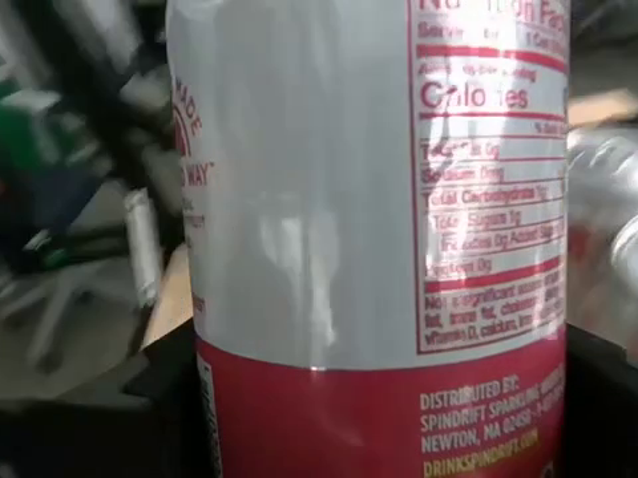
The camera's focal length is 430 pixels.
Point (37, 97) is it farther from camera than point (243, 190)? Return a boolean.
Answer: True
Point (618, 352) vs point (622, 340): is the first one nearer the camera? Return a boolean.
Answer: True
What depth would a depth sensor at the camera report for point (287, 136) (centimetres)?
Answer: 5.6 cm
